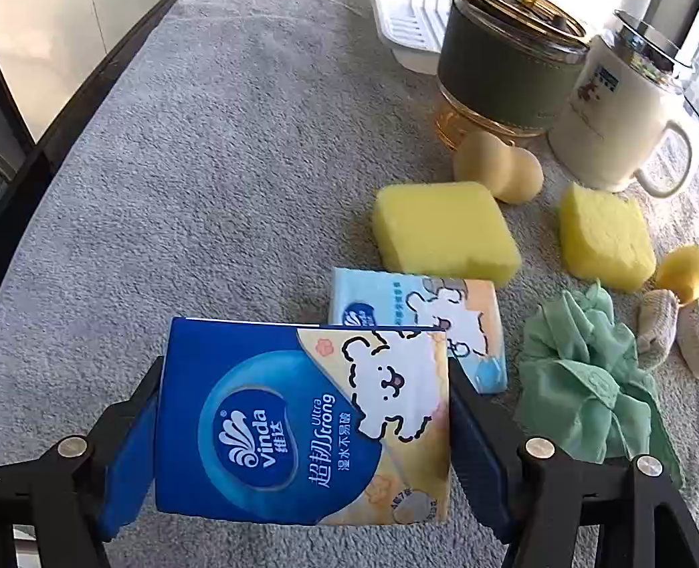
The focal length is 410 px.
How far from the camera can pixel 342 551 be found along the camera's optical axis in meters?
0.139

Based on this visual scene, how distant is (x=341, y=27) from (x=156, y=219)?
0.265m

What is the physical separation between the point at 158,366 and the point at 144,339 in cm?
8.4

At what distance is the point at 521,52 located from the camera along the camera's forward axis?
6.95 inches

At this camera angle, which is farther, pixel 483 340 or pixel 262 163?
pixel 262 163

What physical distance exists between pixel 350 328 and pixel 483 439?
0.135 ft

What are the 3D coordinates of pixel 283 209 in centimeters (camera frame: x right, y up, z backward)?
(-3.5, 4.0, -21.8)

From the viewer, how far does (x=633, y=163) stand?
237 millimetres

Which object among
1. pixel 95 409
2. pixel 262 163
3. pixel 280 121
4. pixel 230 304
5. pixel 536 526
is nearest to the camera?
pixel 536 526

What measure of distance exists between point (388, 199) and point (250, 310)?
8.4cm

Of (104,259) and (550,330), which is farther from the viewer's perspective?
(104,259)

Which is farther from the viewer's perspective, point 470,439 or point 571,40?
point 571,40

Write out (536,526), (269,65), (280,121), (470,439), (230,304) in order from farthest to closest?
(269,65)
(280,121)
(230,304)
(470,439)
(536,526)

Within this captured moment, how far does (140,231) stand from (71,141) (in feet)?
0.385

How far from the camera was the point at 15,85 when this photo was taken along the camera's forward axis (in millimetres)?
777

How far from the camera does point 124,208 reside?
0.203m

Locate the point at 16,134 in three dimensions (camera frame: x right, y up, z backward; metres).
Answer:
(-1.032, 0.460, -0.914)

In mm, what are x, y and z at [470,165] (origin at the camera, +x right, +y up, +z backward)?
(70, 66, -220)

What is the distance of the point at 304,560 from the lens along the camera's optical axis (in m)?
0.136

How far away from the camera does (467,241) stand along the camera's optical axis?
19.1 centimetres

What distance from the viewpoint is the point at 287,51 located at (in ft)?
0.987

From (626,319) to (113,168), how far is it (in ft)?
1.089

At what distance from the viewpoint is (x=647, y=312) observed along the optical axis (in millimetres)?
202
